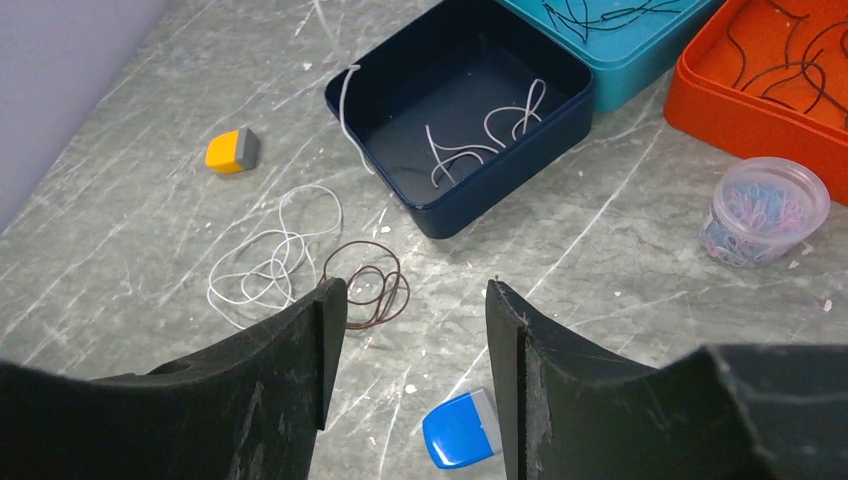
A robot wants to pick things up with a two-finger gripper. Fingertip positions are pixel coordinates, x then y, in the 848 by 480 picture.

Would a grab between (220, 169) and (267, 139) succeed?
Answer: No

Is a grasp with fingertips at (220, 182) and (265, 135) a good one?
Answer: Yes

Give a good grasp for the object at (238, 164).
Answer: [[227, 190], [243, 124]]

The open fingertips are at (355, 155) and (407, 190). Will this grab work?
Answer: No

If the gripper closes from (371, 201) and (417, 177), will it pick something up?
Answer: Yes

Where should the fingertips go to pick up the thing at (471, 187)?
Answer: [[420, 248], [432, 191]]

